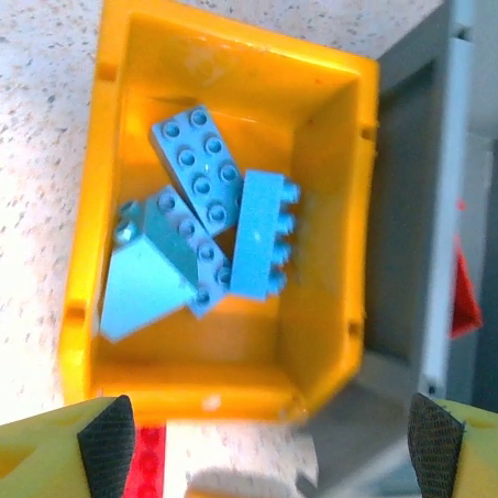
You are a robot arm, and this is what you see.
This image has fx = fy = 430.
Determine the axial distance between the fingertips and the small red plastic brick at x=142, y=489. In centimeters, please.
6.9 centimeters
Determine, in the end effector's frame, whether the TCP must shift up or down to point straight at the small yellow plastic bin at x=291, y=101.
up
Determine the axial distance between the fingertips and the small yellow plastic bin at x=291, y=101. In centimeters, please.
16.8 centimeters
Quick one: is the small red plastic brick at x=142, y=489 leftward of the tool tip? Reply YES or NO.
YES
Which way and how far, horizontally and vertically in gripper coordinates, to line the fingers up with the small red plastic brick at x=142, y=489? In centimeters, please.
left: 6.4 centimeters / down: 12.5 centimeters
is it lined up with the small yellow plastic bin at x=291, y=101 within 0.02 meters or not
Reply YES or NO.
NO
